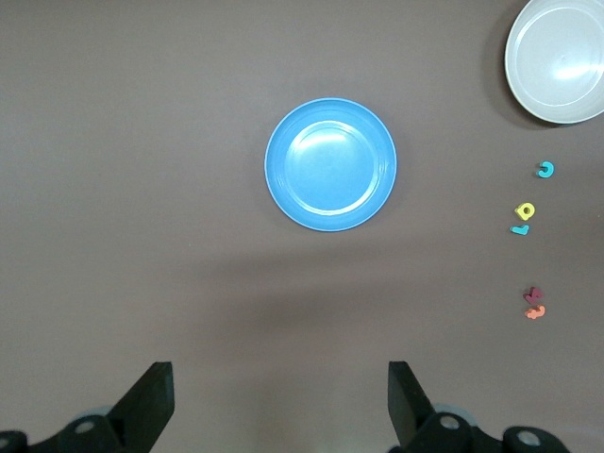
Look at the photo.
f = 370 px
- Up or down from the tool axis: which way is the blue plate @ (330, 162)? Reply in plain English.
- To aim directly at the blue plate @ (330, 162), the end effector must shift, in its own frame, up.
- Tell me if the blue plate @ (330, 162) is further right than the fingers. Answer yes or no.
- yes
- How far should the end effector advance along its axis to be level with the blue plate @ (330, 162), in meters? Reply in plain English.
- Ignoring sideways offset, the blue plate @ (330, 162) is ahead of the fingertips along the gripper's axis by 0.413 m.
